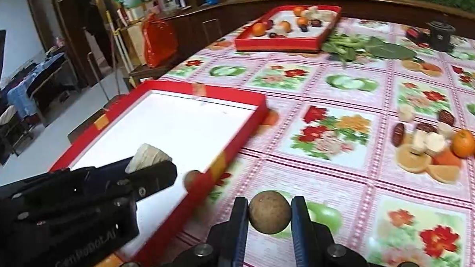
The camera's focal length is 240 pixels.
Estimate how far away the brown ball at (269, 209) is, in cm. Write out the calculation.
Real size: about 2.1 cm
Endpoints: (269, 190), (269, 234)
Size in pixels = 234 - 190 = 44 px
Distance from the camera = focal length * real size / size in pixels = 240 * 2.1 / 44 = 11.5 cm
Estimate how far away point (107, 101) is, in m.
2.06
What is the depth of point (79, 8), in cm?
211.5
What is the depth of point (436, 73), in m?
0.31
